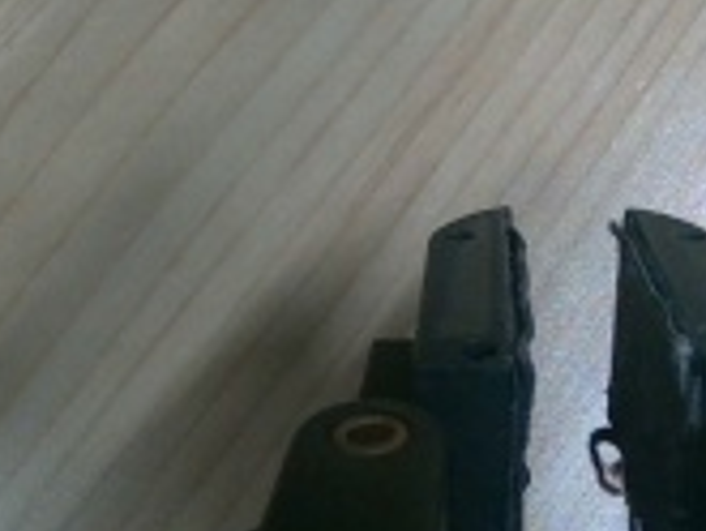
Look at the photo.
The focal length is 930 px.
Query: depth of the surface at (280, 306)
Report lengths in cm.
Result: The surface at (280, 306) lies at roughly 13.7 cm from the camera.
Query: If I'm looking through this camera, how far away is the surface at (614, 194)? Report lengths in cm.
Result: The surface at (614, 194) has a depth from the camera of 13.8 cm.
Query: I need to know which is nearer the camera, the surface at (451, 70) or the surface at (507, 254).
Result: From the camera's viewpoint, the closer of the surface at (451, 70) and the surface at (507, 254) is the surface at (507, 254).
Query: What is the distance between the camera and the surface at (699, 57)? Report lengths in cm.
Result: Relative to the camera, the surface at (699, 57) sits at a depth of 14.1 cm.
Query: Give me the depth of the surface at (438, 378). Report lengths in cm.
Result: The distance between the lens and the surface at (438, 378) is 7.7 cm.
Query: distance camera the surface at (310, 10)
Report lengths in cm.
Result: From the lens, the surface at (310, 10) is about 14.3 cm away.
